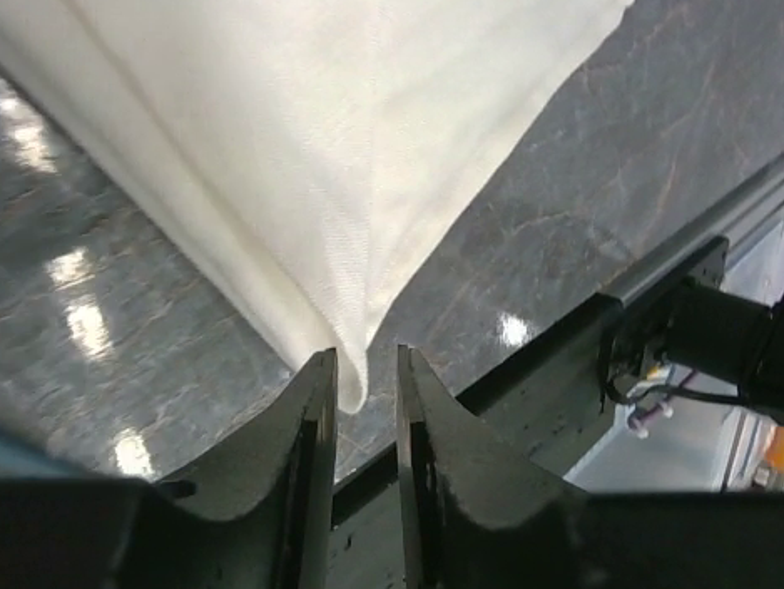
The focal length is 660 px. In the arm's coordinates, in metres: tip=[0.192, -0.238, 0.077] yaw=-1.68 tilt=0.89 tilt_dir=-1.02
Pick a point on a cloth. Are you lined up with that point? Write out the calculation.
Cloth: at (301, 62)
Where the gripper would land if it went straight down: (201, 281)
Error right in the image: about 0.039 m
Error up in the image: about 0.062 m
Image right, in the arm's axes = (cos(yaw), sin(yaw)) = (cos(-1.68), sin(-1.68)) = (-0.109, -0.994)
Image up, in the arm's axes = (-sin(yaw), cos(yaw)) = (0.994, -0.109)
Move = error right * image right + error up * image up = 0.039 * (-0.109, -0.994) + 0.062 * (0.994, -0.109) = (0.057, -0.046) m
Goal = tip + move = (0.192, -0.238) + (0.057, -0.046) = (0.249, -0.284) m
Length of the move = sqrt(0.057^2 + (-0.046)^2) = 0.073 m
Lined up (within 0.02 m)? 0.073 >= 0.02, so no
